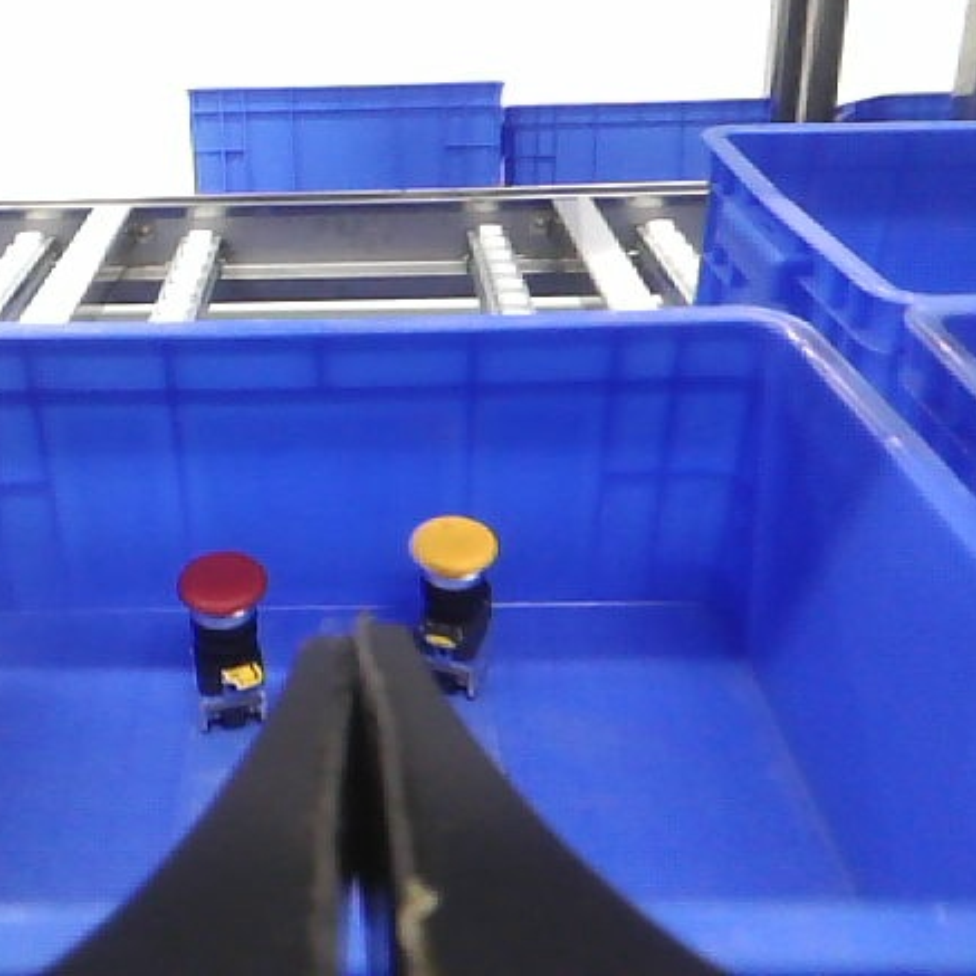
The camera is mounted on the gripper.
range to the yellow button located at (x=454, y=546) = 47.4 cm
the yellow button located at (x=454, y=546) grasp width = 3.7 cm
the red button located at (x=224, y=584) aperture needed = 3.7 cm
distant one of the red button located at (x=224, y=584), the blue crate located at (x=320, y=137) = the blue crate
